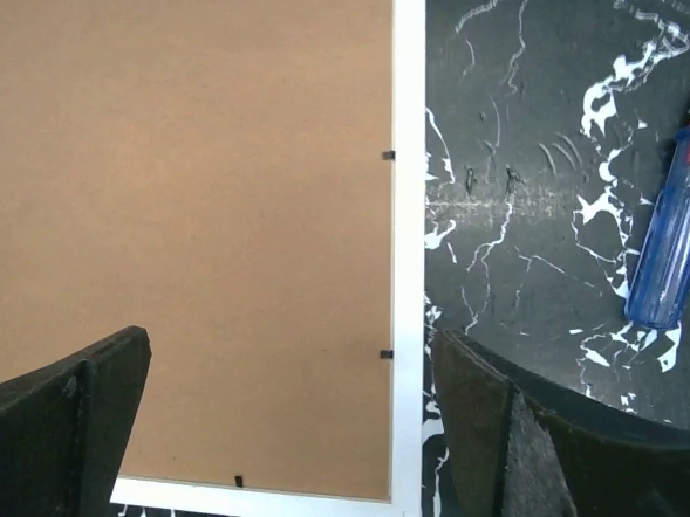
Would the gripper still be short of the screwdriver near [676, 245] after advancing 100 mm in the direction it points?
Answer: No.
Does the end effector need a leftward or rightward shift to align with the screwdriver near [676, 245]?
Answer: Aligning the TCP with the screwdriver near [676, 245] requires a shift to the right.
